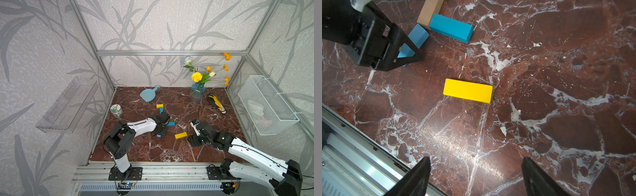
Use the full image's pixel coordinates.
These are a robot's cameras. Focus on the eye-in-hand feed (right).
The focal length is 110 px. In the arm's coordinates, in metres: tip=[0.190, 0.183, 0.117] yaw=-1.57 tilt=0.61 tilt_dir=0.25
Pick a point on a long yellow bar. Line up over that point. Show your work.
Long yellow bar: at (468, 90)
Spot straight below the gripper: (486, 134)
Offset right in the picture ≈ -0.034 m
Offset up in the picture ≈ 0.076 m
Picture right, in the arm's axes = (cos(yaw), sin(yaw)) = (cos(-1.57), sin(-1.57)) = (0.001, -1.000)
Picture up, in the arm's axes = (-sin(yaw), cos(yaw)) = (1.000, 0.001)
Move = offset right × picture right + offset up × picture up = -0.034 × (0.001, -1.000) + 0.076 × (1.000, 0.001) = (0.076, 0.034) m
New position = tip + move = (0.190, 0.183) + (0.076, 0.034) = (0.266, 0.217) m
Distance to move = √(0.076² + 0.034²) = 0.083 m
Lined up before the move (within 0.02 m)? 0.083 ≥ 0.02, so no
